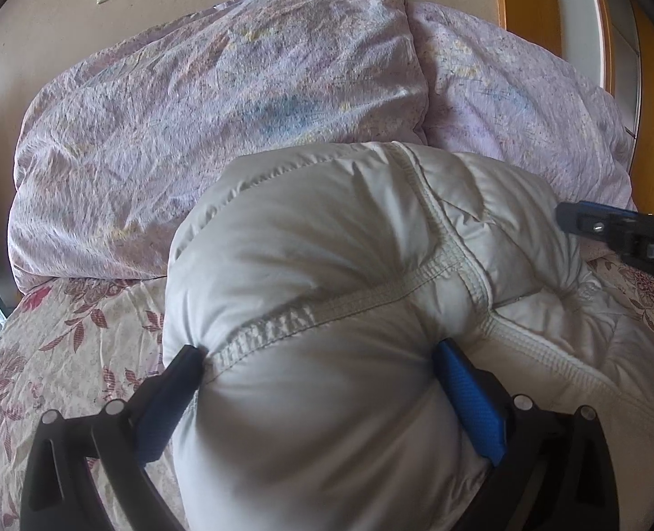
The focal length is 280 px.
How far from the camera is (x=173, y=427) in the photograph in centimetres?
7.0

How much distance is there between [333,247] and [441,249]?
0.173 ft

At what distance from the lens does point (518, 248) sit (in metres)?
0.118

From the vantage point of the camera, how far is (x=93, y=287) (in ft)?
0.794

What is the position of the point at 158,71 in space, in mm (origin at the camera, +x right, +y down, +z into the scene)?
(-174, -206, 196)

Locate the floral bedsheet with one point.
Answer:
(51, 361)

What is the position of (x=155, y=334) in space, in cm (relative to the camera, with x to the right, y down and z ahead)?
(-14.7, 5.9, 19.8)

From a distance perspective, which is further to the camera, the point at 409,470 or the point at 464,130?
the point at 464,130

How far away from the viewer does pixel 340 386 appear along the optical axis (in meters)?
0.083

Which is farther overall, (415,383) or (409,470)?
(415,383)

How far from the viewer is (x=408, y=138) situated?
246mm

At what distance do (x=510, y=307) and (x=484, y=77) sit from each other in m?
0.269

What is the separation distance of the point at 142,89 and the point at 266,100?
0.148 metres

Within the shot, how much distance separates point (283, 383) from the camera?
82mm

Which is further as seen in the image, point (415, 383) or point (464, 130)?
point (464, 130)

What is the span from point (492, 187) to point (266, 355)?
0.473 ft

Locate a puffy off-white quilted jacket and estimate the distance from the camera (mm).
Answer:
(321,248), 105 mm

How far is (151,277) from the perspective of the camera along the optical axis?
0.812 feet

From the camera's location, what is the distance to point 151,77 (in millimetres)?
196
